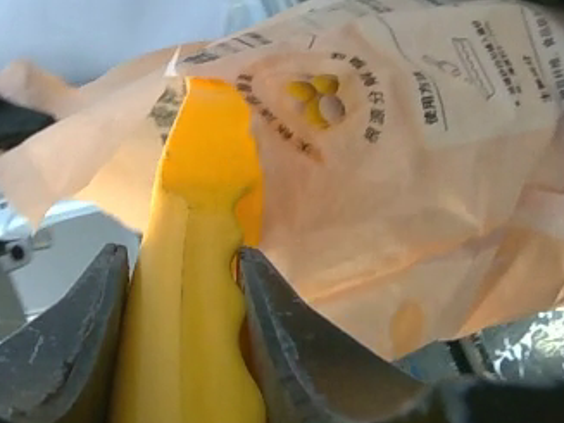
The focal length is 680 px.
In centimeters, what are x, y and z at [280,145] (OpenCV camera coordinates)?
(-0.1, -2.0, 20.5)

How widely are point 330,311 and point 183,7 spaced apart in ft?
2.304

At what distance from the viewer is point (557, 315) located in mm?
390

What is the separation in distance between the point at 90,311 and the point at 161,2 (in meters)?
0.801

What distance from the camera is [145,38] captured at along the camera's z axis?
0.885 m

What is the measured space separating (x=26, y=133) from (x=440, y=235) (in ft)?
0.547

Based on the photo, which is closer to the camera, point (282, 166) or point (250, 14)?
point (282, 166)

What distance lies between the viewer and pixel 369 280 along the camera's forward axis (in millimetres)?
237

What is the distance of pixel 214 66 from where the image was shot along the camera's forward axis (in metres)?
0.217

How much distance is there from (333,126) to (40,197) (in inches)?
4.61

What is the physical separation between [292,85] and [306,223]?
1.74 inches

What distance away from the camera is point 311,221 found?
0.693ft

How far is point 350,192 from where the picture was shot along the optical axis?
21.6 centimetres

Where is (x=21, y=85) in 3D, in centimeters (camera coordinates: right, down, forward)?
(-12.2, -5.9, 30.2)

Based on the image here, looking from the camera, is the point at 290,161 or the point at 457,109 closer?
the point at 290,161

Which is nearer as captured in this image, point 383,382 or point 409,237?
point 383,382

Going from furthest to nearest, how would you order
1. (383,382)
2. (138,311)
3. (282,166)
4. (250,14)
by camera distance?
(250,14)
(282,166)
(138,311)
(383,382)

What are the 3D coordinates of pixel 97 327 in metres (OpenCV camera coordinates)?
(-0.026, 0.016, 0.093)

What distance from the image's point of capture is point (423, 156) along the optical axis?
224 millimetres

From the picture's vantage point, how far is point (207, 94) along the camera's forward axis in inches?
7.38

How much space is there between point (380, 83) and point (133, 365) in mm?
153

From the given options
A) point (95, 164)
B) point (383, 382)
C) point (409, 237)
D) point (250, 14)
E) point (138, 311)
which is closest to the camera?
point (383, 382)

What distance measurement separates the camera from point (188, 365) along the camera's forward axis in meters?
0.098
